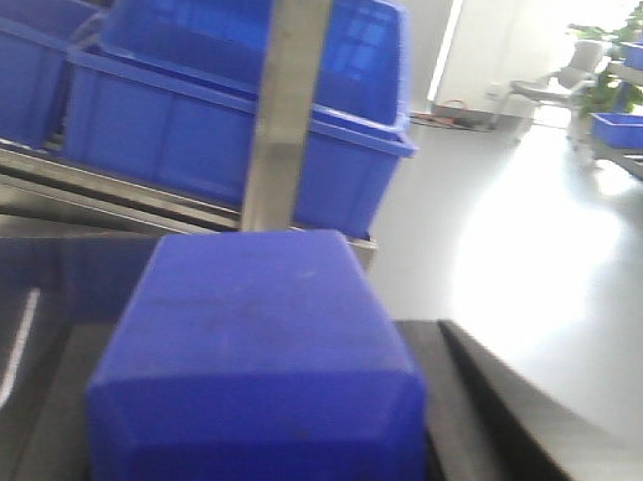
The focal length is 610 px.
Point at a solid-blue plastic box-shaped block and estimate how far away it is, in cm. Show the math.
Position in the image: (257, 387)
Edge pixels: (94, 373), (420, 373)
Size in the image = 420 − 94 = 326 px
Real size ≈ 4.0 cm
Distance from the camera = focal length × real size / size in the image = 610 × 4.0 / 326 = 7.5 cm
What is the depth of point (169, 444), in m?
0.070
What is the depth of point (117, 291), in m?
0.633
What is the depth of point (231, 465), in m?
0.071
